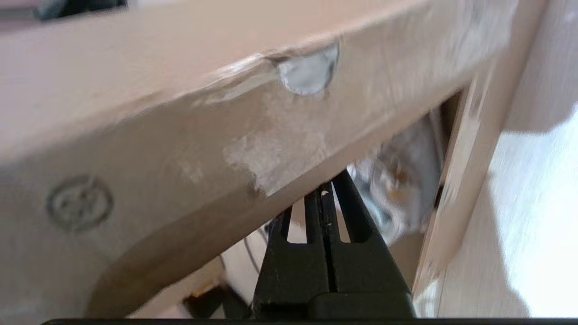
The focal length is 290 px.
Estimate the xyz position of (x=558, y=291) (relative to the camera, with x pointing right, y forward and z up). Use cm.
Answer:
(26.4, 28.4, -12.6)

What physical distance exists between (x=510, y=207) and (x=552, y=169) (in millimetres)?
55

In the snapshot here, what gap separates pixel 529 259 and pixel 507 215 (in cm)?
5.0

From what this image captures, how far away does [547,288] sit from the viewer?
0.290m

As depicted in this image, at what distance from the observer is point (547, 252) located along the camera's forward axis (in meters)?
0.282

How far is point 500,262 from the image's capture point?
32.1 centimetres

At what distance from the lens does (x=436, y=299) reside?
39.8 centimetres

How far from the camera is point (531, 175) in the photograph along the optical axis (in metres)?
0.274

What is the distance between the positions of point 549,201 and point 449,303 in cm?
19.4

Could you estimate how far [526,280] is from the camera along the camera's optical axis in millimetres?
304

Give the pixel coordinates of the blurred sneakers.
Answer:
(407,180)

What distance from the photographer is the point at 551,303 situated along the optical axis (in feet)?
0.957

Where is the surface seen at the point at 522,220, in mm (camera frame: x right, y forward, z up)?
(235, 292, -58)

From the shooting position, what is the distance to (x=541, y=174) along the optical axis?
267 millimetres
